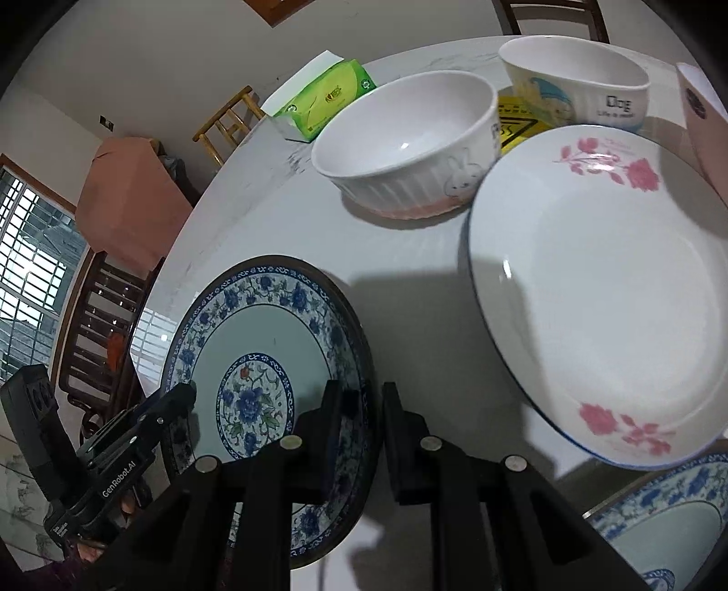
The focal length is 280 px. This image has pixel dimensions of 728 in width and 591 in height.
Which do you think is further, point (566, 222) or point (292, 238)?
point (292, 238)

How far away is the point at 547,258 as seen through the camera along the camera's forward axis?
106 millimetres

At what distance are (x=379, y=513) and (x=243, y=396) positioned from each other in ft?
0.303

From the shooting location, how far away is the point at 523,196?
12.0cm

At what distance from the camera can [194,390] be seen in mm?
148

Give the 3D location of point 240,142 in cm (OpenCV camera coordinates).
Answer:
(-61.3, -88.1, 113.2)

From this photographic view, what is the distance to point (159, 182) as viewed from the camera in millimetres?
1507

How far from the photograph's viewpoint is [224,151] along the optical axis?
50.07 inches

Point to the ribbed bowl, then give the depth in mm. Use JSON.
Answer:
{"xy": [410, 146], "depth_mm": 190}

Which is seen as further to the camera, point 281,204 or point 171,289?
point 171,289

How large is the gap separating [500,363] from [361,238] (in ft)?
0.371

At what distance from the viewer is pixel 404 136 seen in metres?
0.191

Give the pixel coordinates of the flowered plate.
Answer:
[605,291]

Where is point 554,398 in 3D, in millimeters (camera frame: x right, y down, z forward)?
(75, 33, 85)

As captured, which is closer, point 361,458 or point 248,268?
point 361,458

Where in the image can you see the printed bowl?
[578,87]

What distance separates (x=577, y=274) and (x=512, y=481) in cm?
9.4

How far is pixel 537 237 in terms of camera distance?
0.368 ft

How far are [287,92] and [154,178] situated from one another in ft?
6.631

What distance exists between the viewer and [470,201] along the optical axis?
0.141 metres
